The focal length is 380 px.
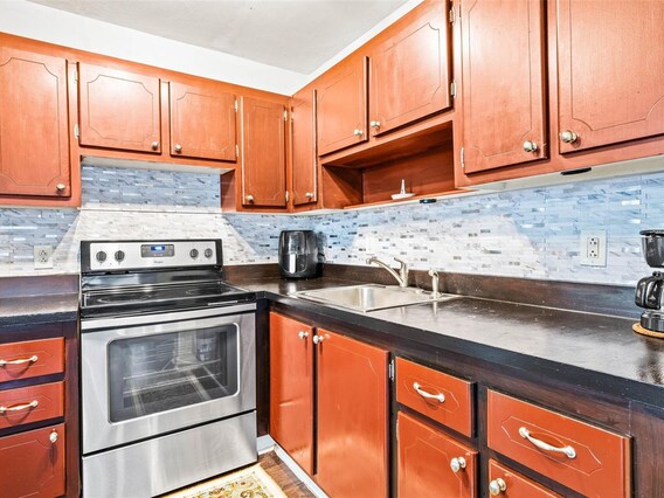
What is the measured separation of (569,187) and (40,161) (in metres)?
2.31

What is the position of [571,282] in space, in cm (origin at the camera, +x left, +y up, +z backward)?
(-86, -12, -138)

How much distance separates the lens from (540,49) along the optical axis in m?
1.14

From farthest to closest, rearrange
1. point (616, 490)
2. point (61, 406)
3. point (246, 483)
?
1. point (246, 483)
2. point (61, 406)
3. point (616, 490)

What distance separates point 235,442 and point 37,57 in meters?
2.12

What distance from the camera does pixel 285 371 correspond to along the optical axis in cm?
194

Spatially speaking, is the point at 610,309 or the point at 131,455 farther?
the point at 131,455

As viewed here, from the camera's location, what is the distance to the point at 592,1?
1029 millimetres

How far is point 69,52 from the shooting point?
1.90m

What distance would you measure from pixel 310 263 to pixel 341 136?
3.06 feet

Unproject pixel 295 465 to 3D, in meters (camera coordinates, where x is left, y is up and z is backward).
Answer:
(0.19, -1.12, -1.97)

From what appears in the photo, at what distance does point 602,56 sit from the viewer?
1.01m

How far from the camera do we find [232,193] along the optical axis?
2.44 m

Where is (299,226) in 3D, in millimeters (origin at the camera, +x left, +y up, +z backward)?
(246, 174, -2919)

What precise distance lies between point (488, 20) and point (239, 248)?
1949 mm

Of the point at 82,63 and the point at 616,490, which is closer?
the point at 616,490

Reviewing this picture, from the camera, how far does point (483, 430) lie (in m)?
0.99

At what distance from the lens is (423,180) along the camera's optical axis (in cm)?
201

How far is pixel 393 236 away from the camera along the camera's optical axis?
7.30 feet

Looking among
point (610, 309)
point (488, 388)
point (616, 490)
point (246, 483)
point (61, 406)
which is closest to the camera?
point (616, 490)

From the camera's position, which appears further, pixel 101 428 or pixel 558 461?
pixel 101 428

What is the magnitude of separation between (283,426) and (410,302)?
3.18 ft

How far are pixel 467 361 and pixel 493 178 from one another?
2.11 feet
